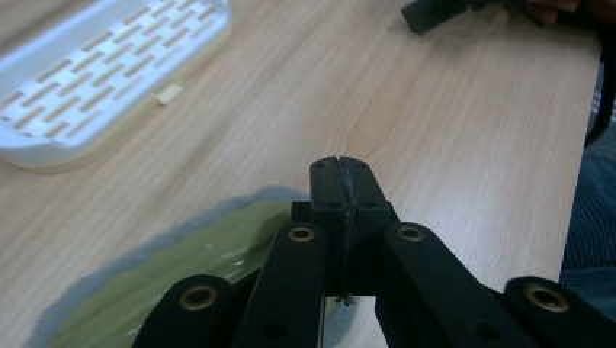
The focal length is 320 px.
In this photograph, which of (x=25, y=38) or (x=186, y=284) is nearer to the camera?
(x=186, y=284)

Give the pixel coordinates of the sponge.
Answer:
[167, 279]

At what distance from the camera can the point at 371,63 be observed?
0.224 metres

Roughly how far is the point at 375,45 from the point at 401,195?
119 mm

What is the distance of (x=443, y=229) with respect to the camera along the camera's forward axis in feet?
0.563

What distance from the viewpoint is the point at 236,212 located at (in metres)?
0.167

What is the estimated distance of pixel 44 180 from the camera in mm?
169

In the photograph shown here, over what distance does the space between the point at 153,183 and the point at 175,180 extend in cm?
1.2

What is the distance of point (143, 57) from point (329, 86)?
119 mm

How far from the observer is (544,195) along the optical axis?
0.186 metres

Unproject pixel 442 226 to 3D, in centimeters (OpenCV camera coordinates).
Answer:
(7.4, 2.9, 17.2)

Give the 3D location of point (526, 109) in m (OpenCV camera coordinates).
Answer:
(0.150, -0.045, 0.215)

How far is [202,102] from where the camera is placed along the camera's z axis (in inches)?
7.83

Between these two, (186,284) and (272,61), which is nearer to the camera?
(186,284)

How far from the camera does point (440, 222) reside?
6.83 inches

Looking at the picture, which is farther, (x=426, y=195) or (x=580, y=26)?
(x=580, y=26)

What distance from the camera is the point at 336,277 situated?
3.44 inches

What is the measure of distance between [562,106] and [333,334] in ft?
0.718
